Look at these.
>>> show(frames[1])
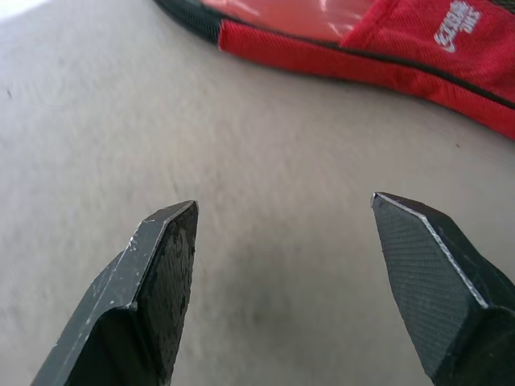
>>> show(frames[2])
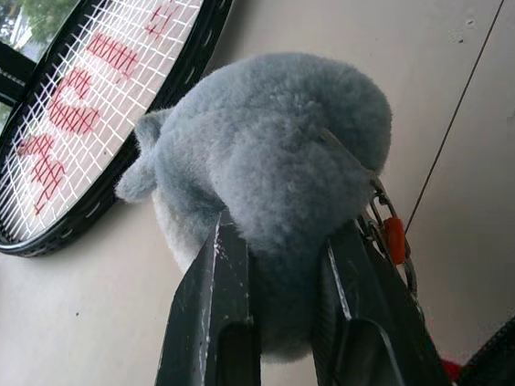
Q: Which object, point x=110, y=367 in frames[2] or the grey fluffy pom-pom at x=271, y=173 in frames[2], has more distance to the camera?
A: point x=110, y=367 in frames[2]
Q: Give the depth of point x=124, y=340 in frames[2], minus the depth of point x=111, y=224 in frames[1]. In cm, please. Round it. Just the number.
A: 5
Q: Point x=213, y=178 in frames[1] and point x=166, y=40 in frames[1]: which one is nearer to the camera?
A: point x=213, y=178 in frames[1]
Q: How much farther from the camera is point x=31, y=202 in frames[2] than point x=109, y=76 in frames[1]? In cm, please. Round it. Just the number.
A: 10
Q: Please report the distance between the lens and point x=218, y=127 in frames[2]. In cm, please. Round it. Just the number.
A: 8
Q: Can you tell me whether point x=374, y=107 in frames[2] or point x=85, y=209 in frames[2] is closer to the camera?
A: point x=374, y=107 in frames[2]
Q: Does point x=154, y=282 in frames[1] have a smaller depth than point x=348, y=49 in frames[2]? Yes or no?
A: Yes
